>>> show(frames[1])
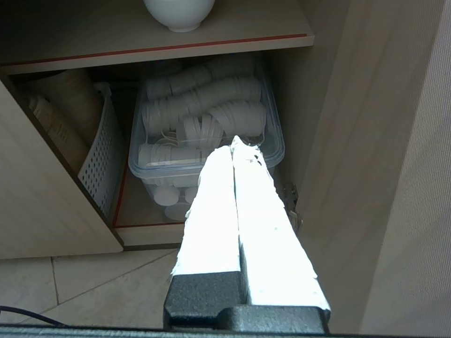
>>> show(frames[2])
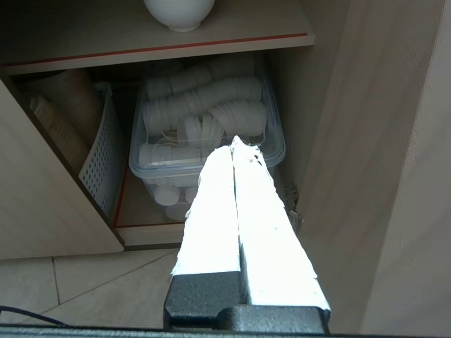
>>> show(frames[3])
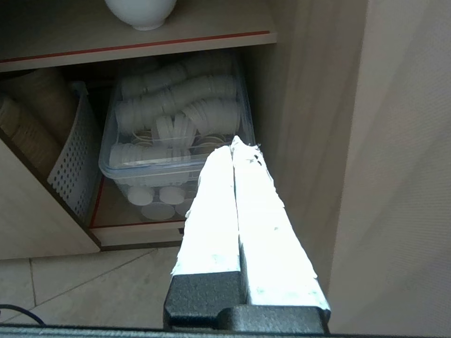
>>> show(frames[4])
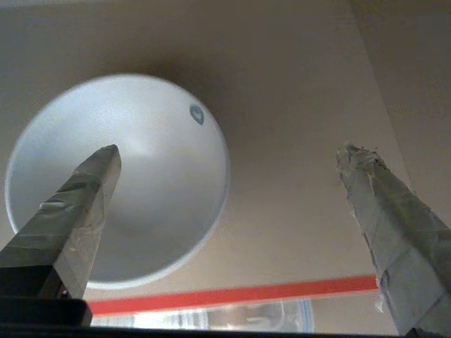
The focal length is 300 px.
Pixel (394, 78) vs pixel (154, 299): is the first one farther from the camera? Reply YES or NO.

YES

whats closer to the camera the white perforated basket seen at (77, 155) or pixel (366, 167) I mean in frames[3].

Pixel (366, 167)

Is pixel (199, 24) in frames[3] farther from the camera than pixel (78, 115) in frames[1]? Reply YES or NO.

NO

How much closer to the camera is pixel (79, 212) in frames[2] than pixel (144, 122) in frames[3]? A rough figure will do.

11cm

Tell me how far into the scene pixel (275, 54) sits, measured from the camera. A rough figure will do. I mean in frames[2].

67cm

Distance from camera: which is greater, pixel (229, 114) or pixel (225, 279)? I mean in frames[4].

Pixel (229, 114)

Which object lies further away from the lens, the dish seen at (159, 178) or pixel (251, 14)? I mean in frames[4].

Pixel (251, 14)

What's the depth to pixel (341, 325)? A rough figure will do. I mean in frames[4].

20cm

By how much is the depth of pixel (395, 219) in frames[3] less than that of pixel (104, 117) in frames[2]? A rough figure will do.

48cm

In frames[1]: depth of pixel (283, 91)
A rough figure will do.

63cm

